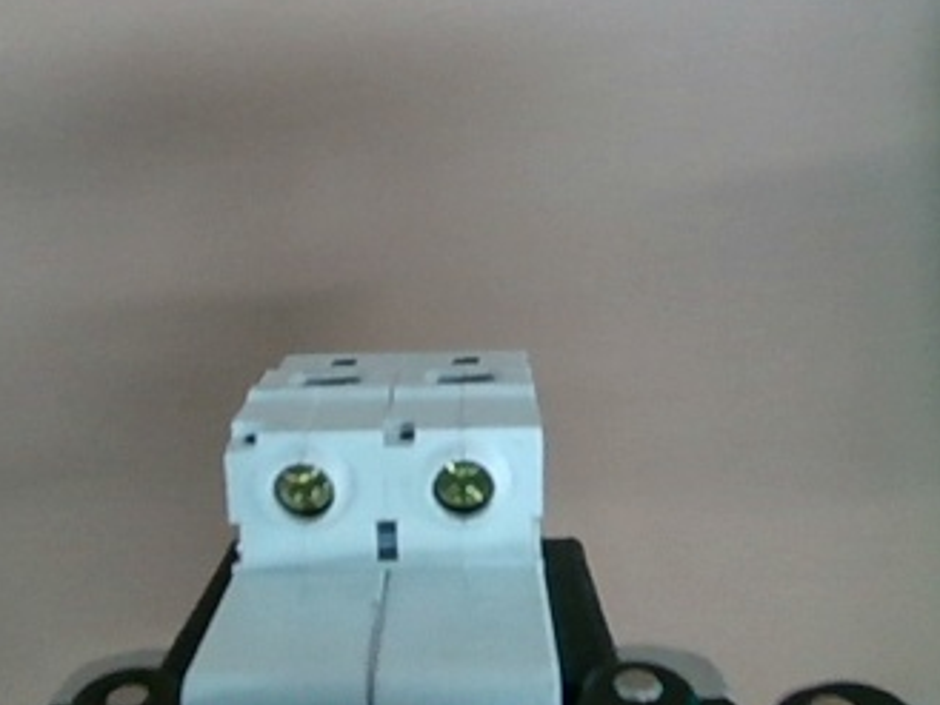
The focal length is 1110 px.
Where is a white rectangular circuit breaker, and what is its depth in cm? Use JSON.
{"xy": [372, 680], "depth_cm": 10.6}
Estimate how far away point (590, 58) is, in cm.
24.8
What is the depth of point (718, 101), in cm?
25.0
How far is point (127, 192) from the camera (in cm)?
25.1
